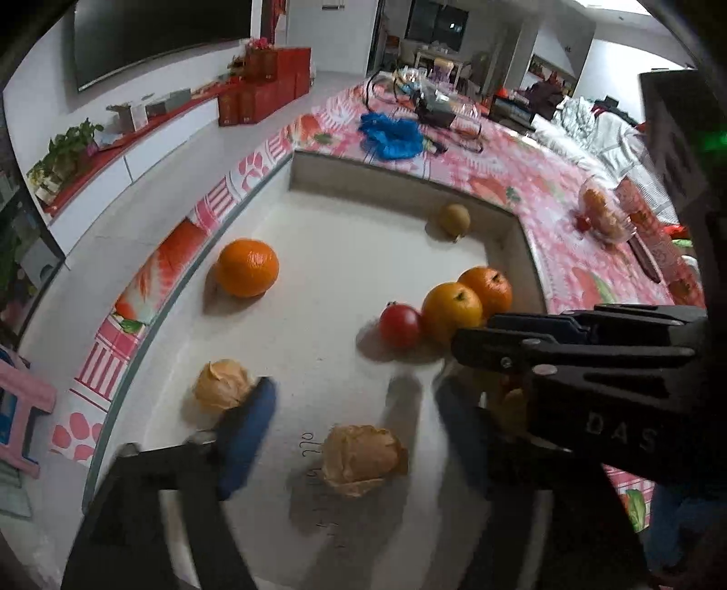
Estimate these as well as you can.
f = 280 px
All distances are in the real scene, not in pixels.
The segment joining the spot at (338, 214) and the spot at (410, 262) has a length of 7.0 cm.
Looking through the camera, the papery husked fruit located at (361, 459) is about 9.6 cm away.
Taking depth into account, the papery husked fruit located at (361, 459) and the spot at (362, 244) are 14.4 cm apart.
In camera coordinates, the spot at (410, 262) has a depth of 19.3 cm.
